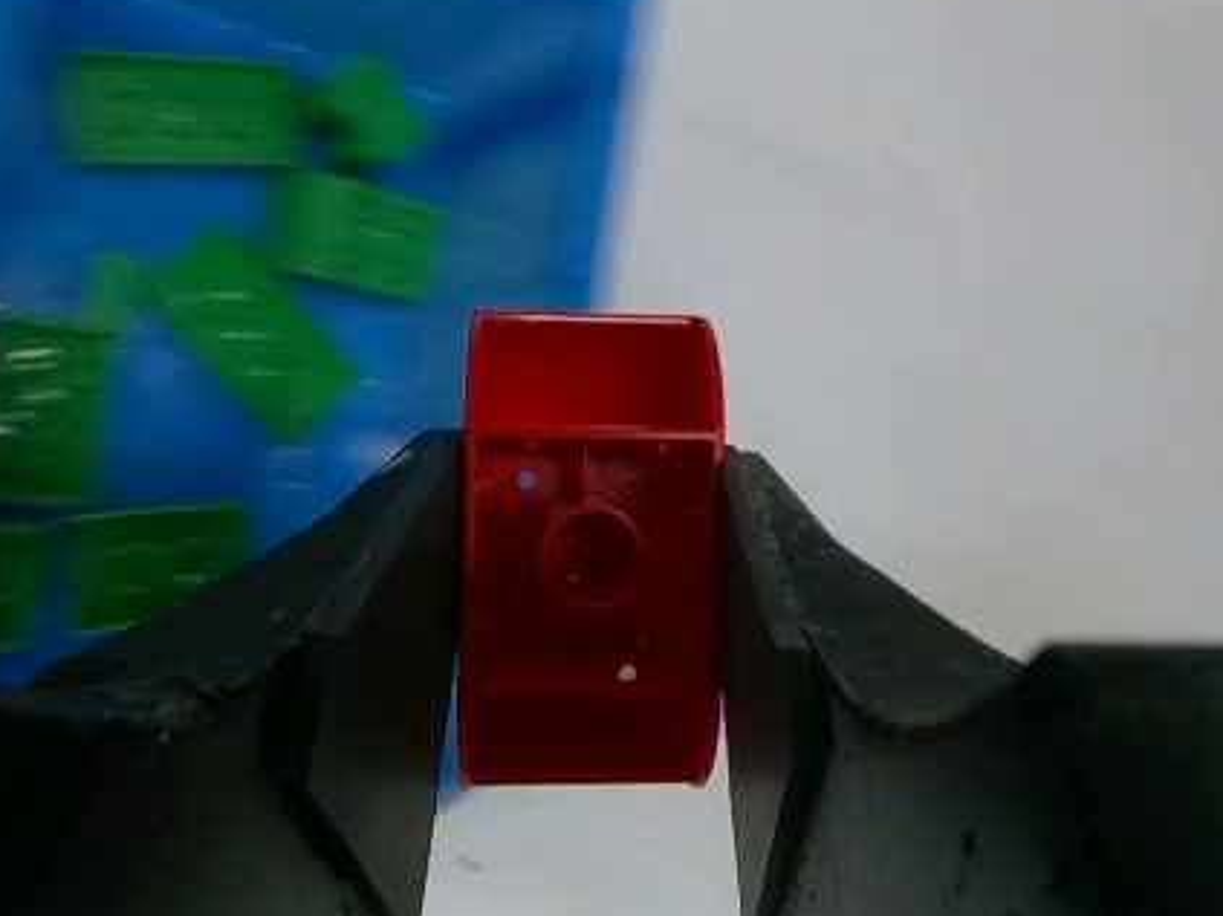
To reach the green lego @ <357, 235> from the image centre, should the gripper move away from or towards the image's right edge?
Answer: Away from.
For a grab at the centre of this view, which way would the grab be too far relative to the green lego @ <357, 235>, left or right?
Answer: Right.
